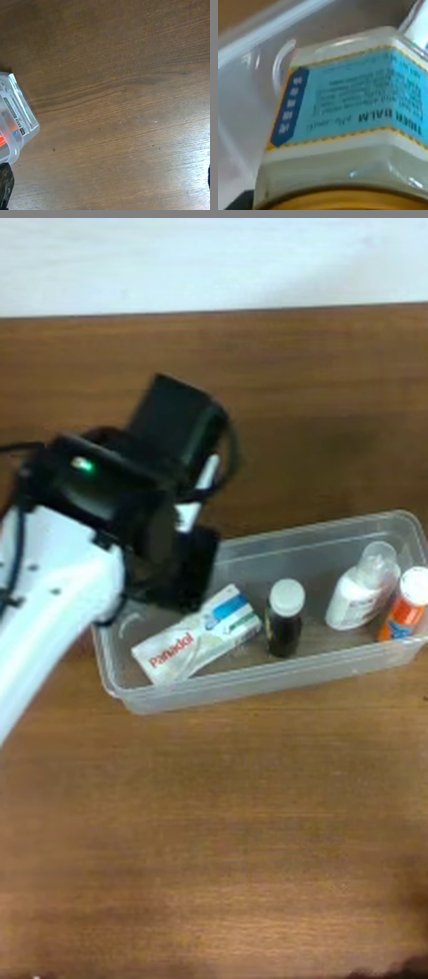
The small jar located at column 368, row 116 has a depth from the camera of 3.0 inches.
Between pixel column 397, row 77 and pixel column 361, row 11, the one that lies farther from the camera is pixel column 361, row 11.
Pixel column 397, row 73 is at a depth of 3.3 inches.
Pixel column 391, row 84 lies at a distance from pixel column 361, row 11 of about 6.7 inches.
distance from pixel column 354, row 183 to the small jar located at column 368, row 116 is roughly 0.5 inches
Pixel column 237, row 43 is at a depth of 10.1 inches.
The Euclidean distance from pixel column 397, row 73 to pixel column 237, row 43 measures 7.4 inches.
